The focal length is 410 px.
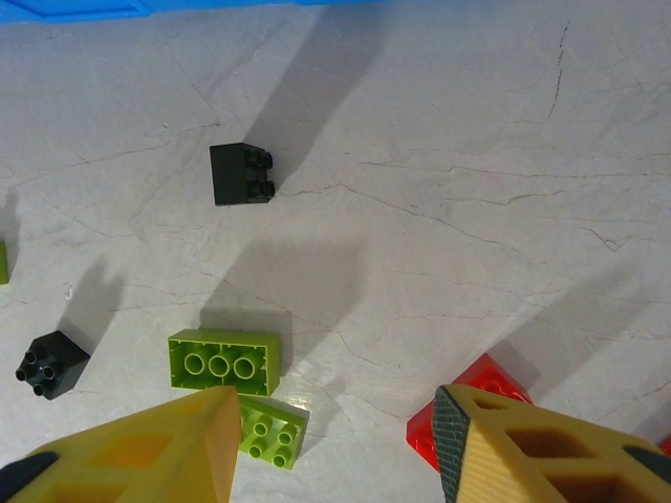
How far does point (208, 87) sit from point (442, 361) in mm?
210

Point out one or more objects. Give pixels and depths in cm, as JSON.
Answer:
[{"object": "red brick", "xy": [484, 373], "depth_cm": 21.2}, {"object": "green brick", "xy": [224, 362], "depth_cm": 25.0}]

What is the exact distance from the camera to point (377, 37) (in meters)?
0.219

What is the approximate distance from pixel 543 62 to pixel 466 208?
0.081 m

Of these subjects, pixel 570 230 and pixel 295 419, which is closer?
pixel 570 230

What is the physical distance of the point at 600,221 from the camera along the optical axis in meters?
0.208

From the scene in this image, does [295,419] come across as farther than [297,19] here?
Yes

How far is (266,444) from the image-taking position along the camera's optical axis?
252mm

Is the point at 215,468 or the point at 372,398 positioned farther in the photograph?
the point at 372,398

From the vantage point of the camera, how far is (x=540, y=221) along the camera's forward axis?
21.4 cm

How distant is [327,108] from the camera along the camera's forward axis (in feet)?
0.754

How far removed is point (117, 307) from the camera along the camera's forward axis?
0.276 meters

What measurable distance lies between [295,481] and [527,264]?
0.196 m

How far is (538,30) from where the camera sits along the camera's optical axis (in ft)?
0.666

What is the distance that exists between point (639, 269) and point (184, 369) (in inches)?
10.12

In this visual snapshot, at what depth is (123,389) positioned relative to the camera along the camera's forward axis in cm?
28.4

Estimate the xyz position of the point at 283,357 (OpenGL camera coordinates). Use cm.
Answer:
(-2.9, -6.5, -25.5)

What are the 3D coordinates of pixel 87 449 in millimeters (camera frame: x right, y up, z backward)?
(-38, -31, -64)
